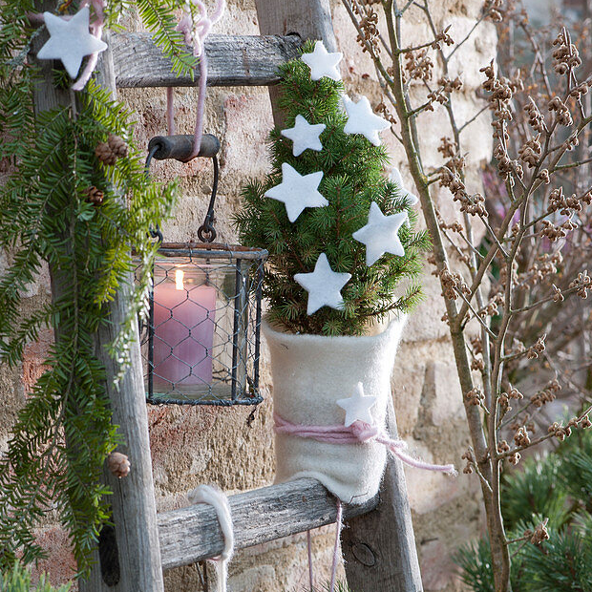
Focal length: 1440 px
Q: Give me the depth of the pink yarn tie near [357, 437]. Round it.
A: 5 ft
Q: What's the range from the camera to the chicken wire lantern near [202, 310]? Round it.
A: 5 ft
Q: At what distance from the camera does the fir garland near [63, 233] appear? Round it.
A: 4 ft
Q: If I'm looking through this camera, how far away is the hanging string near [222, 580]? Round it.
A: 5 ft
